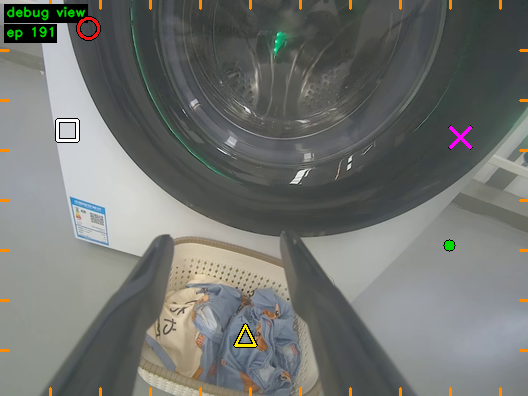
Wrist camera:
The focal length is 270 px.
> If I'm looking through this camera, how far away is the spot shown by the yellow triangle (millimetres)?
418 millimeters.
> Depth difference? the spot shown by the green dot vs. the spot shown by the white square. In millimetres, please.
647 millimeters.
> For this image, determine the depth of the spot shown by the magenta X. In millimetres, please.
314 millimeters.
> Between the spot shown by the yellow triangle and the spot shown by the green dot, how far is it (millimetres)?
925 millimeters.
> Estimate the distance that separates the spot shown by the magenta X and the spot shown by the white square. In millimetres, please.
513 millimeters.
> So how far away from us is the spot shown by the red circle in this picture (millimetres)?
281 millimeters.
